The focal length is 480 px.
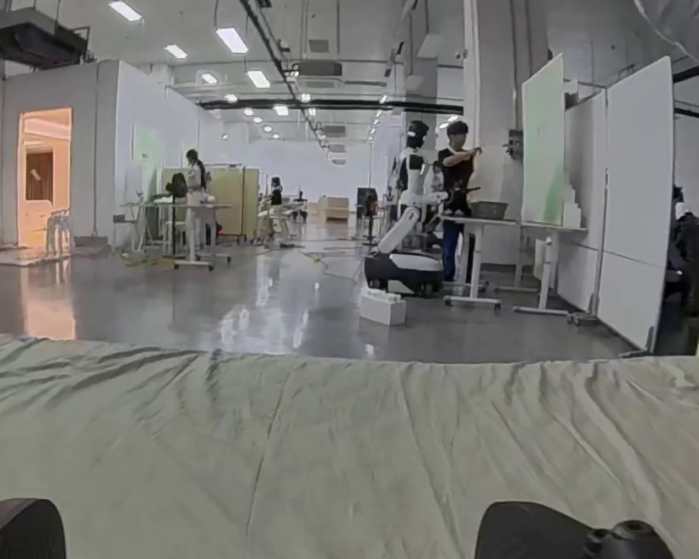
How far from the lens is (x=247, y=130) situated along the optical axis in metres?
7.38

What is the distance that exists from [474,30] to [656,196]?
165.89 inches

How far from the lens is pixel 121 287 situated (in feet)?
13.84

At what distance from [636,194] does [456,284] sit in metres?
2.07

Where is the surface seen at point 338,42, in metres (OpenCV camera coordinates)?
(-0.079, -4.106, 7.738)

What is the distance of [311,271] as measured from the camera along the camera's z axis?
5413 mm

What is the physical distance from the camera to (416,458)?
627 millimetres

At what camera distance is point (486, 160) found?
5.78m

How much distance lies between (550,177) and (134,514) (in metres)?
4.09

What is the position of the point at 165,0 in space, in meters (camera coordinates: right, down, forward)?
(-2.799, -4.549, 6.517)

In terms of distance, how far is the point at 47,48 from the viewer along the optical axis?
5.57 meters

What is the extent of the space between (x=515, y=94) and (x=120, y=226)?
18.516ft

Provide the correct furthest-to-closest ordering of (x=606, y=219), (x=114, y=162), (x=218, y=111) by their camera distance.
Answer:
(x=218, y=111), (x=114, y=162), (x=606, y=219)

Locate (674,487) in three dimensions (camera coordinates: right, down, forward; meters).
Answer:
(0.451, 0.272, 0.525)

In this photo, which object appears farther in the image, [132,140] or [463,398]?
[132,140]

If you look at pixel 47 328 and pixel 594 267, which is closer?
pixel 47 328

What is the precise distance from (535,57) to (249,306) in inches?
192.88

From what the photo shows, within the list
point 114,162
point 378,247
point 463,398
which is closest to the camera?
point 463,398

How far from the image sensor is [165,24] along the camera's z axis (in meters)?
6.94

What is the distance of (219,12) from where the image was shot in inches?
261.45

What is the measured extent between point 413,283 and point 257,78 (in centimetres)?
517.8

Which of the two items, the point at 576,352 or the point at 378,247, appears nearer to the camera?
the point at 576,352

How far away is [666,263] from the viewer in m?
2.41
